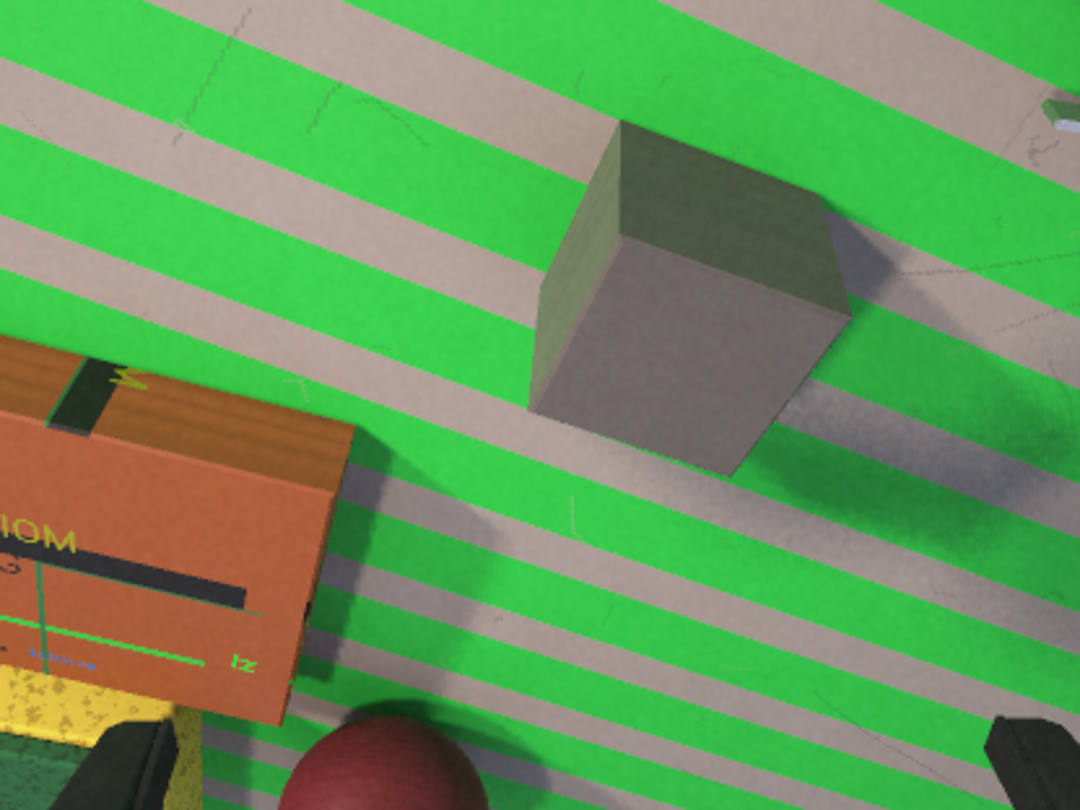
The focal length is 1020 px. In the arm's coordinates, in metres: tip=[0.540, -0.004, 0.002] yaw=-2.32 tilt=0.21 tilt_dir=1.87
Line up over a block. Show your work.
Block: pixel (684, 302)
Spot straight below the gripper: (594, 361)
Gap right in the image ≈ 0.011 m
Gap up in the image ≈ 0.012 m
Image right, in the arm's axes = (cos(yaw), sin(yaw)) = (cos(-2.32), sin(-2.32)) = (-0.681, -0.732)
Image up, in the arm's axes = (-sin(yaw), cos(yaw)) = (0.732, -0.681)
Move = gap right * image right + gap up * image up = 0.011 * (-0.681, -0.732) + 0.012 * (0.732, -0.681) = (0.001, -0.016) m
New position = tip + move = (0.540, -0.004) + (0.001, -0.016) = (0.541, -0.020) m
Distance to move = sqrt(0.001^2 + (-0.016)^2) = 0.016 m
Lined up to begin with (within 0.02 m)? 0.016 < 0.02, so yes
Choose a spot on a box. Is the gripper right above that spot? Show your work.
Box: pixel (42, 502)
Spot straight below the gripper: (594, 361)
Gap right in the image ≈ -0.108 m
Gap up in the image ≈ -0.058 m
Image right, in the arm's axes = (cos(yaw), sin(yaw)) = (cos(-2.32), sin(-2.32)) = (-0.681, -0.732)
Image up, in the arm's axes = (-sin(yaw), cos(yaw)) = (0.732, -0.681)
Move = gap right * image right + gap up * image up = -0.108 * (-0.681, -0.732) + (-0.058) * (0.732, -0.681) = (0.031, 0.119) m
New position = tip + move = (0.540, -0.004) + (0.031, 0.119) = (0.571, 0.115) m
Distance to move = sqrt(0.031^2 + 0.119^2) = 0.123 m
Lined up (within 0.02 m)? 0.123 >= 0.02, so no
